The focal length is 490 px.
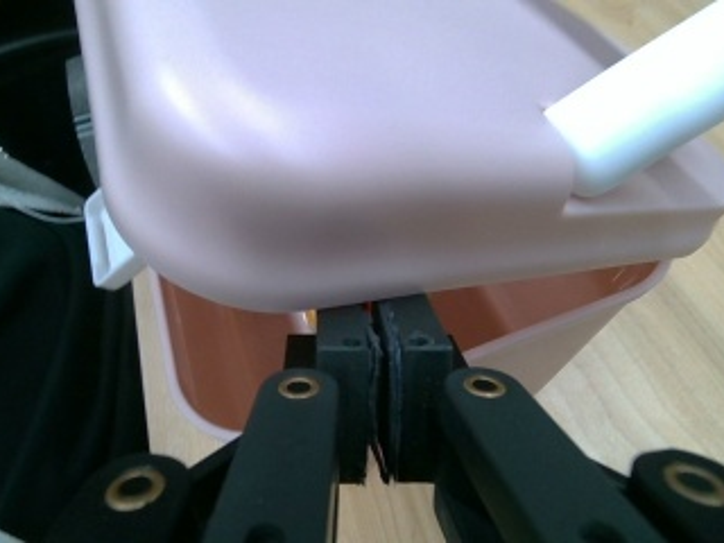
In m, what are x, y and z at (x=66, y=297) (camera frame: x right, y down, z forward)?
(-0.182, 0.016, 0.289)

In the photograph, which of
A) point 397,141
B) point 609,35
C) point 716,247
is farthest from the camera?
point 609,35

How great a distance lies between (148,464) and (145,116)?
49mm

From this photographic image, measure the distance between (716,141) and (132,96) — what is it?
38.4cm

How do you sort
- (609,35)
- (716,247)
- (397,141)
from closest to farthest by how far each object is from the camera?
(397,141) → (716,247) → (609,35)

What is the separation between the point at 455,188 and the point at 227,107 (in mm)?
38

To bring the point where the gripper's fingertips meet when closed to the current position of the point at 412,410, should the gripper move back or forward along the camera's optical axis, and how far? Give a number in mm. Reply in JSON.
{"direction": "back", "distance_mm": 35}

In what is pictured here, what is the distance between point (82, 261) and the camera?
317 millimetres

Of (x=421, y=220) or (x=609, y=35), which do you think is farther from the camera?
(x=609, y=35)

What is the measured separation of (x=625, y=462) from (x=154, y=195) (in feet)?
0.82

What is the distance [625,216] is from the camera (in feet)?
0.34

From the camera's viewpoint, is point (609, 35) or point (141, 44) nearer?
point (141, 44)

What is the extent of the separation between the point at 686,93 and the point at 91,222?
0.20 metres

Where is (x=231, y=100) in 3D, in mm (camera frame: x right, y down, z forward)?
(-19, -25, 70)

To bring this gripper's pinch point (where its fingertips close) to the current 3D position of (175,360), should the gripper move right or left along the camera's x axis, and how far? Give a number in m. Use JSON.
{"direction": "left", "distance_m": 0.055}

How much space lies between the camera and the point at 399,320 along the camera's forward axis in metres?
0.09

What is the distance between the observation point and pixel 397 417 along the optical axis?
0.260 ft

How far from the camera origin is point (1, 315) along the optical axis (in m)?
0.25

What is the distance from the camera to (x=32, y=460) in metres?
0.23

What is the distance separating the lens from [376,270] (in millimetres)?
86

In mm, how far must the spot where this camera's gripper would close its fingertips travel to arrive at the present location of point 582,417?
189

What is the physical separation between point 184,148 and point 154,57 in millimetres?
17

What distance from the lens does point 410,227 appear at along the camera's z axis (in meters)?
0.08

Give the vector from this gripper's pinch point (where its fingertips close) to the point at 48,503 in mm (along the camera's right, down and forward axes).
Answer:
(-153, 108, 116)

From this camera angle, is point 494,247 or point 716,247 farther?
point 716,247

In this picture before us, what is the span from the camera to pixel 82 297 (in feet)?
0.98

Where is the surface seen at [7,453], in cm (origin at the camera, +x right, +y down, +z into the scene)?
(-17.1, 8.8, 22.4)
